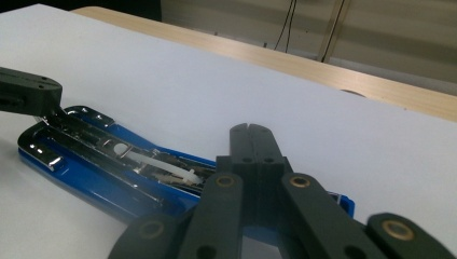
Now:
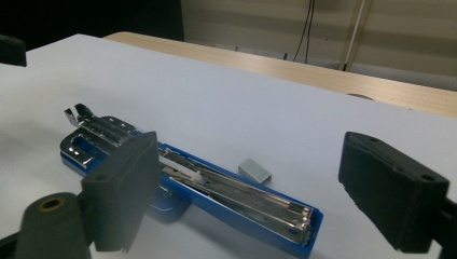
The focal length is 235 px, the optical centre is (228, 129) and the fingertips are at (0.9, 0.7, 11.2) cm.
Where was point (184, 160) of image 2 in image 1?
[175, 159]
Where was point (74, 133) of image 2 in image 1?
[35, 127]
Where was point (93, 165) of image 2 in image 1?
[62, 166]
